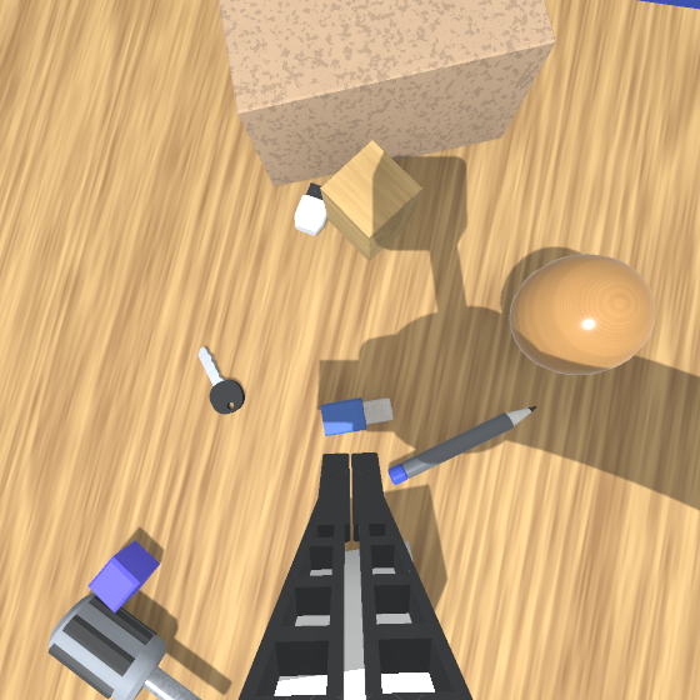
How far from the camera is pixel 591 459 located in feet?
0.591

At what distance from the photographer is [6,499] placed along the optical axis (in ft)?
0.642

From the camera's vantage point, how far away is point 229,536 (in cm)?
18.7

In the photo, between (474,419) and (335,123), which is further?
(474,419)

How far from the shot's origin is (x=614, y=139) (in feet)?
0.634

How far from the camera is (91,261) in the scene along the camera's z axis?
8.05 inches

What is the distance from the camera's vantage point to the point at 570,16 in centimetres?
20.0

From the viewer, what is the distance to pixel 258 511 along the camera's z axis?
18.7cm

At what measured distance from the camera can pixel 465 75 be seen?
148 millimetres

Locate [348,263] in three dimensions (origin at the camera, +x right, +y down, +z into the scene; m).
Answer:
(-0.001, -0.051, 0.196)

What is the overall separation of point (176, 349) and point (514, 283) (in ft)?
0.658

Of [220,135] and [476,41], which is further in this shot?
[220,135]

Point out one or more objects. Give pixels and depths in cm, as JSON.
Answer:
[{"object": "cube", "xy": [370, 200], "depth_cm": 16.1}, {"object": "plug", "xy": [354, 415], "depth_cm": 17.6}, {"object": "pen", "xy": [456, 445], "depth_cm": 17.6}, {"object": "key", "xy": [221, 386], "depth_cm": 19.1}, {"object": "ball", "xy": [583, 314], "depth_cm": 13.4}, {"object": "screwdriver", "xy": [114, 653], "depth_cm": 16.2}]

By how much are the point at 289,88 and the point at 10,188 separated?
0.202m

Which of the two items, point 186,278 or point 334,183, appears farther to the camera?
point 186,278

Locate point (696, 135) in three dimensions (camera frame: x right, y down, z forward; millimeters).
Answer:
(199, -123, 191)

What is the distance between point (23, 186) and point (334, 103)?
8.27 inches

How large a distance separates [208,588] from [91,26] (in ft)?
1.173
